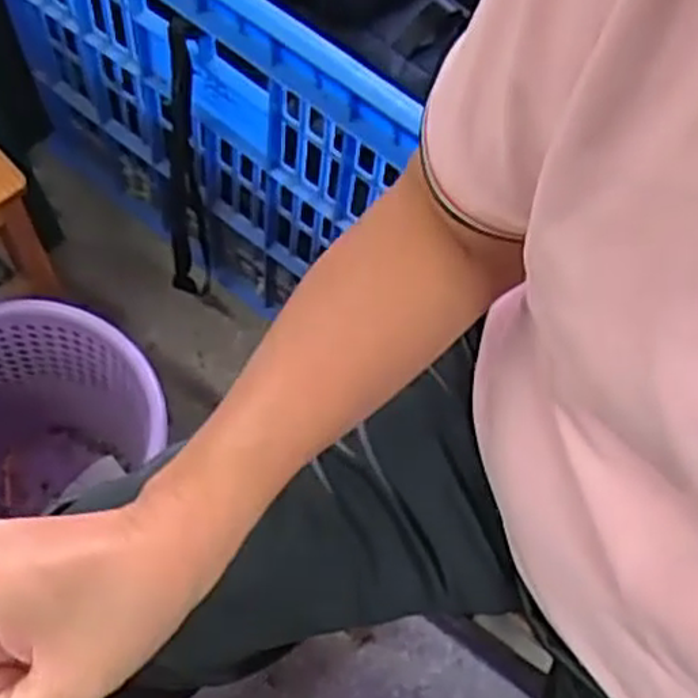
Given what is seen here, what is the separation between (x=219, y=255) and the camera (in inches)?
44.76

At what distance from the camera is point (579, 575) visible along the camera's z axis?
0.434m

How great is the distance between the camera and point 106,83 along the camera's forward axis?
3.347ft

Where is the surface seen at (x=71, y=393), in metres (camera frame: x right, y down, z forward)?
(-0.334, 0.054, 1.076)

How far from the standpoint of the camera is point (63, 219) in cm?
134.7

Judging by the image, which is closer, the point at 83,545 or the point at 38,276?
the point at 83,545

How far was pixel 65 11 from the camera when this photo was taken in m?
0.957

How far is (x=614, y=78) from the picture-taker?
263 millimetres

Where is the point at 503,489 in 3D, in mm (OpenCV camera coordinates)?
(79, 73, 476)

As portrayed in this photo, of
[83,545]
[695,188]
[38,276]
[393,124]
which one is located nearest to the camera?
[695,188]

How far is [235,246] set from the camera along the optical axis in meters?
1.098

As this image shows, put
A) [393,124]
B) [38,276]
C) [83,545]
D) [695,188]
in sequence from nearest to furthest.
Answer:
[695,188] < [83,545] < [393,124] < [38,276]

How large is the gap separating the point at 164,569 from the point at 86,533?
3.2cm

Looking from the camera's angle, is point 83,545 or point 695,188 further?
point 83,545

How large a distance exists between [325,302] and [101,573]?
0.151 meters

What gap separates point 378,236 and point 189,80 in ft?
1.786

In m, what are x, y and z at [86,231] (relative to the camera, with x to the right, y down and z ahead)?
(-0.397, -0.175, 1.366)

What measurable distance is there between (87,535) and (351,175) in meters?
0.563

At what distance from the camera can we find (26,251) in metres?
0.950

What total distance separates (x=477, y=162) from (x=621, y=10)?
0.377 ft

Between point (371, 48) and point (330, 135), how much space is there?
0.801 ft

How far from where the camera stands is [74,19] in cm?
96.0
